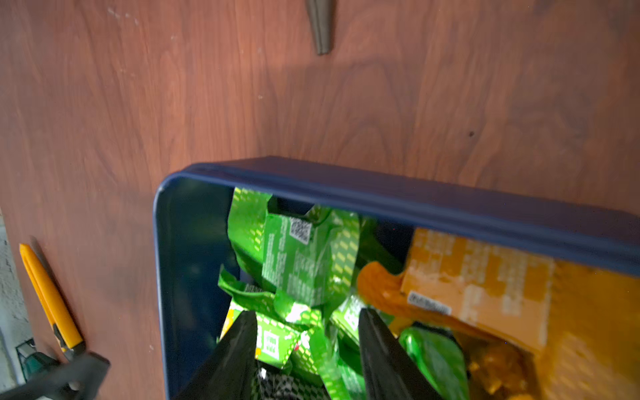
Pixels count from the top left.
Is the green packet at [450, 374] on the gripper's right or left side?
Answer: Right
